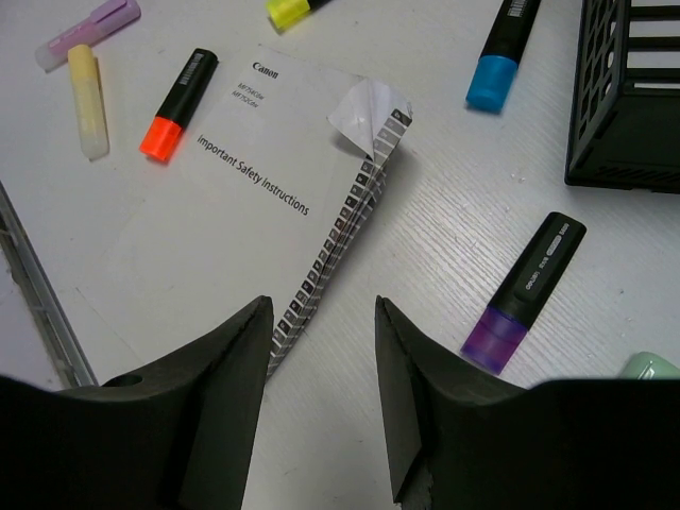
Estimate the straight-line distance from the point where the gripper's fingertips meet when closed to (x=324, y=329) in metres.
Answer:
0.14

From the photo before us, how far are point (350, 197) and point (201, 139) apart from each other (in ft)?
0.53

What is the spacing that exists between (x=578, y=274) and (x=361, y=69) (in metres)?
0.22

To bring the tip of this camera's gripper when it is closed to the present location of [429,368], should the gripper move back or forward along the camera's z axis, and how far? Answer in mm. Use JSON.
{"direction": "back", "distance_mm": 65}

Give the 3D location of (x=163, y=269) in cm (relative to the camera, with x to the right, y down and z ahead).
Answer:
(-14.0, 0.6, 32.8)

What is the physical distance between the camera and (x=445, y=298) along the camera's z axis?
27.2cm

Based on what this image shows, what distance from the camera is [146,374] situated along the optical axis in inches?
3.16

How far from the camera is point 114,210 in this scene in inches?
14.17

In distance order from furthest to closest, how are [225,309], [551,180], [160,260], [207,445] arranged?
1. [160,260]
2. [225,309]
3. [551,180]
4. [207,445]

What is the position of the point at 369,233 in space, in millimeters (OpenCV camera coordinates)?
(20, -20, 296)

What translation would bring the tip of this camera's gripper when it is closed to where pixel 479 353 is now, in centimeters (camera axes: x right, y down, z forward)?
(8.9, 3.8, 9.7)

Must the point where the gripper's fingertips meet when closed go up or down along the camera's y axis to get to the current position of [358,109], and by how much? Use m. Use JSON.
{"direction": "up", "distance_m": 0.111}

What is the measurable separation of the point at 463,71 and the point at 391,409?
0.28 metres

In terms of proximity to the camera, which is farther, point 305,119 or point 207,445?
point 305,119

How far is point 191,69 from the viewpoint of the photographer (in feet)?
1.17

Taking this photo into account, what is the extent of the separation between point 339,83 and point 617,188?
0.640ft

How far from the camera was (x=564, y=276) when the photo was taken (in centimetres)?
25.6

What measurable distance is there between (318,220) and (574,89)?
0.20 meters

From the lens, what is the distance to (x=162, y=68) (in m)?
0.39

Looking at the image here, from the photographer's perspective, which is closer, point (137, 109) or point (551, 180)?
point (551, 180)

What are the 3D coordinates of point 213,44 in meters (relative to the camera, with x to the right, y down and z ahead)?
(-0.116, -0.198, 0.376)

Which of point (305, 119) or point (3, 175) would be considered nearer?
point (305, 119)

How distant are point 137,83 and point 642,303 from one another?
0.44 metres

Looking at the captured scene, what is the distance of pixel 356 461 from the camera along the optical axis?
261 mm

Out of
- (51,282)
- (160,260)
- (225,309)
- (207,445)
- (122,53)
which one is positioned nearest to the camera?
(207,445)

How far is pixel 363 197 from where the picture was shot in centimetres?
25.9

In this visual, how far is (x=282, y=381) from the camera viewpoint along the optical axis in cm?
28.5
